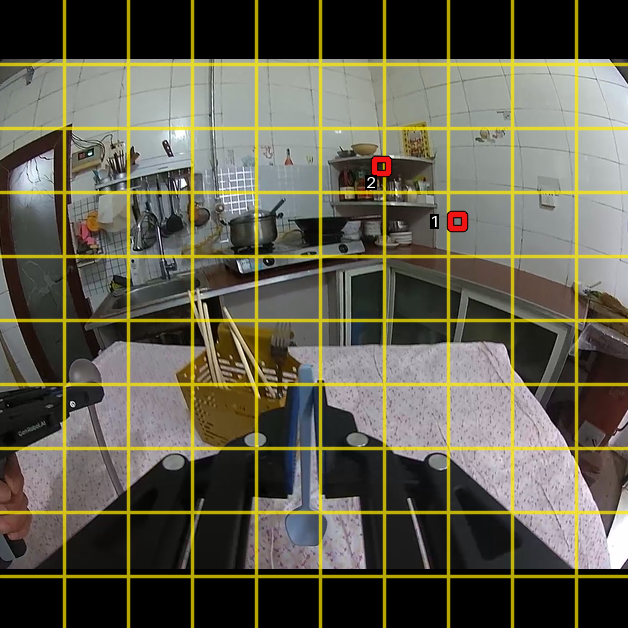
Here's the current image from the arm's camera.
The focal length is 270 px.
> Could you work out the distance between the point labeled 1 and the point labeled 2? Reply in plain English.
Roughly 0.66 meters.
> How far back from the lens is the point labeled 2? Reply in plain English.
I'd estimate 1.67 meters.
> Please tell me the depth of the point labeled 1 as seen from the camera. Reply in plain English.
Looks like 1.51 meters.
